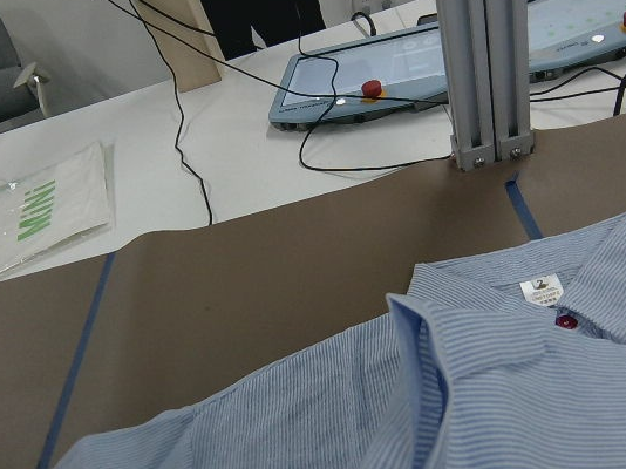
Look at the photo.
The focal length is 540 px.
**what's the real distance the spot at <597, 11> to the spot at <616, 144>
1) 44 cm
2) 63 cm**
1)

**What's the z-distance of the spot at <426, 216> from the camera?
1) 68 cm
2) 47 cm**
2)

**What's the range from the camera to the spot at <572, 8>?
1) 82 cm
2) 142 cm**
1)

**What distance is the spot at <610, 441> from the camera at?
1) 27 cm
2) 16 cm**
1)

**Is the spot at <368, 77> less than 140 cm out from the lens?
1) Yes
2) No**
1)

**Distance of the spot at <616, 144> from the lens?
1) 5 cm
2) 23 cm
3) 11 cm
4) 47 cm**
4)

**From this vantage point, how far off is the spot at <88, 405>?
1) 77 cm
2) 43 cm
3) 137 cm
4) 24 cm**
2)

